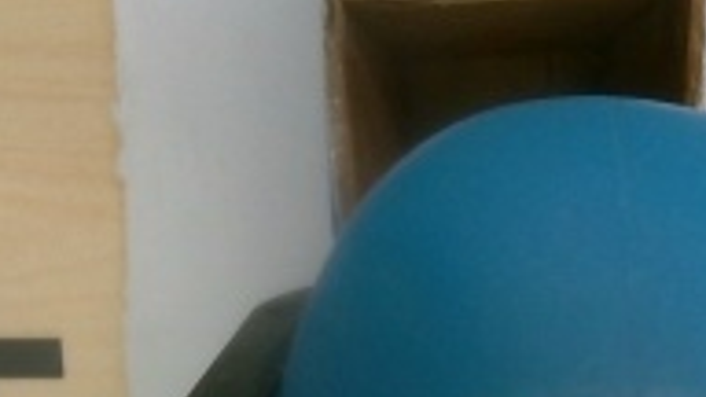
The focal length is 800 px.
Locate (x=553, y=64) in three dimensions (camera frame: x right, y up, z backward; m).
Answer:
(0.093, 0.062, -0.368)

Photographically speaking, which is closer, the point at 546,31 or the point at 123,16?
the point at 546,31

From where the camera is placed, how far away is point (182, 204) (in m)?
0.417

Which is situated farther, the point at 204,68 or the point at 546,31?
the point at 204,68

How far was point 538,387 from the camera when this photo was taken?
0.212ft

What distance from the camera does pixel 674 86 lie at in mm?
222

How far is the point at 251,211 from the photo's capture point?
0.408 m

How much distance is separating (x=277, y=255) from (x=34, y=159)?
137mm

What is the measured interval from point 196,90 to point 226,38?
29mm

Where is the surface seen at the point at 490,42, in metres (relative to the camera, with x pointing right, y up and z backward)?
(0.056, 0.061, -0.321)

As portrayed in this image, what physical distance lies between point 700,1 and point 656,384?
0.170 m

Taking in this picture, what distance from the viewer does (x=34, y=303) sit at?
444 millimetres

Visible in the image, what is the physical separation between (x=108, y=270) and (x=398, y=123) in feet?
0.583

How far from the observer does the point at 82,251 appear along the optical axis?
0.437 meters

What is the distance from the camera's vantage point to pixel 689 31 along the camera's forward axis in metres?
0.206

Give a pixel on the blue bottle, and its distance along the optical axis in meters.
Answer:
(604, 328), 0.066 meters

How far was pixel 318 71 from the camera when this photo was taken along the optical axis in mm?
399
